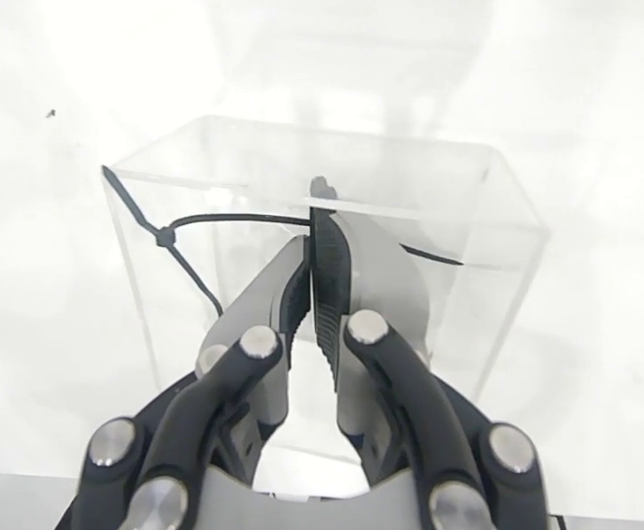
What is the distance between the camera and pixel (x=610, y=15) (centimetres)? 8.6 cm
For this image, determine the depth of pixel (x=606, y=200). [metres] 0.110 m
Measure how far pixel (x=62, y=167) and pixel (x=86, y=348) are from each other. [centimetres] 10.1 cm
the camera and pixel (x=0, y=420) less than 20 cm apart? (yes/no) no
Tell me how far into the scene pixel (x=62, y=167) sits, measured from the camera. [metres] 0.137 m
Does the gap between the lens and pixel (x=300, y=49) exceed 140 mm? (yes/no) no
